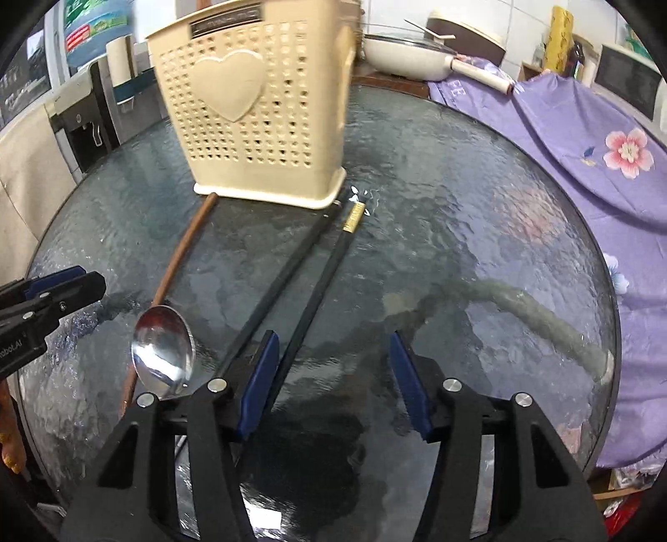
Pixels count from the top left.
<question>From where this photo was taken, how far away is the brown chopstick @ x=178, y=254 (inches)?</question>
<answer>I'd say 6 in.</answer>
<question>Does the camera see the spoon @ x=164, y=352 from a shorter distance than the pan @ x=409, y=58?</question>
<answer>yes</answer>
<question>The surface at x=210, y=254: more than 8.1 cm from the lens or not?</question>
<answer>yes</answer>
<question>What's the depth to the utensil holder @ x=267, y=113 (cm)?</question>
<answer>Close to 14 cm.</answer>
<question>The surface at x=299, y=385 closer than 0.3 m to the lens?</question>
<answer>yes</answer>
